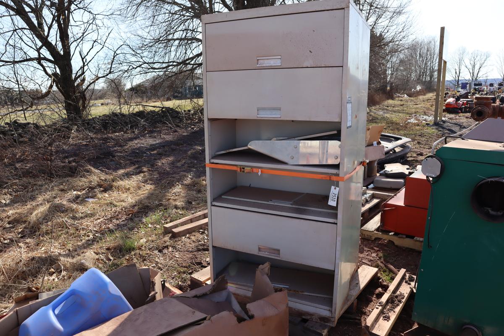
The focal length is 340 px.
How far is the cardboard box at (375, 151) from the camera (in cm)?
344.4
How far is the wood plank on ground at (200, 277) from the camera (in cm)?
317.6
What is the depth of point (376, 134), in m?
4.703
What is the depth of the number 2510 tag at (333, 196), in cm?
248.8
